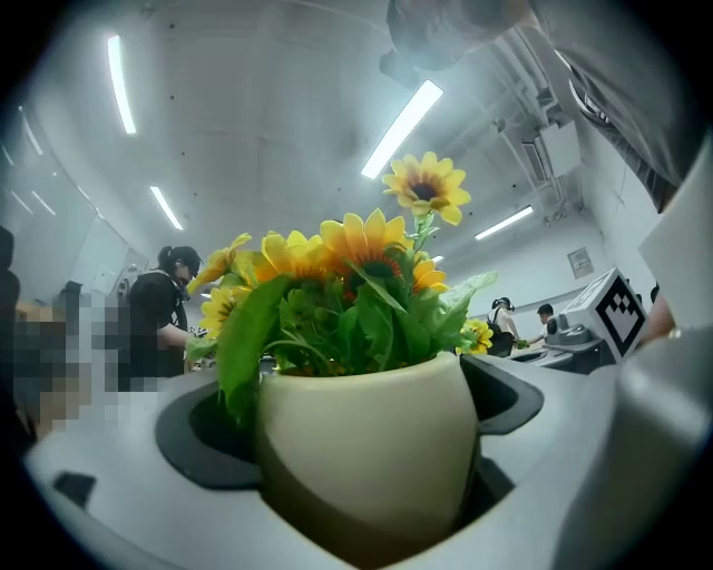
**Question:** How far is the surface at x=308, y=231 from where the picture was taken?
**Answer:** approx. 12.5 ft

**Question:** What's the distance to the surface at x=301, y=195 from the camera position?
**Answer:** approx. 9.4 ft

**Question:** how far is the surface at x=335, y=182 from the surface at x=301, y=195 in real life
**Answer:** approx. 2.4 ft

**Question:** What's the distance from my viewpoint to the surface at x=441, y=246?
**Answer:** approx. 13.4 ft

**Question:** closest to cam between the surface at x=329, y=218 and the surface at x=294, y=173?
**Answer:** the surface at x=294, y=173

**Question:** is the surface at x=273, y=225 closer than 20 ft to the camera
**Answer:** yes

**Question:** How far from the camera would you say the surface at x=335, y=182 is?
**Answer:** approx. 8.6 ft

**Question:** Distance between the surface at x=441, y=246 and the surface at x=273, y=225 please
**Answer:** approx. 13.7 ft

